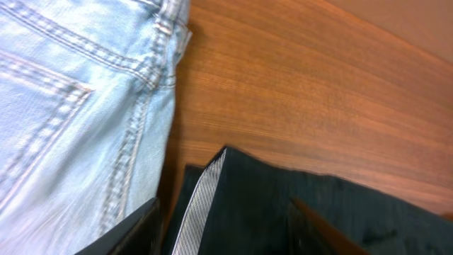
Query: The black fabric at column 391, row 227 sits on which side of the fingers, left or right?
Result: right
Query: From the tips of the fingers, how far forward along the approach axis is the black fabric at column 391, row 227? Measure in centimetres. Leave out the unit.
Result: 8.0
